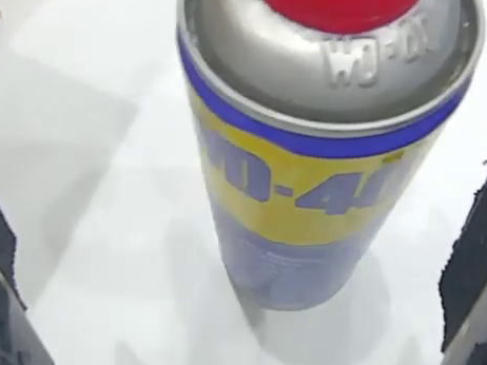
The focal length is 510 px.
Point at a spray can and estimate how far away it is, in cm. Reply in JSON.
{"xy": [331, 36], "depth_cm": 8.6}
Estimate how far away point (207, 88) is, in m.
0.095
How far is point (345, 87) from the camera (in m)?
0.088
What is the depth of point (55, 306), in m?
0.226
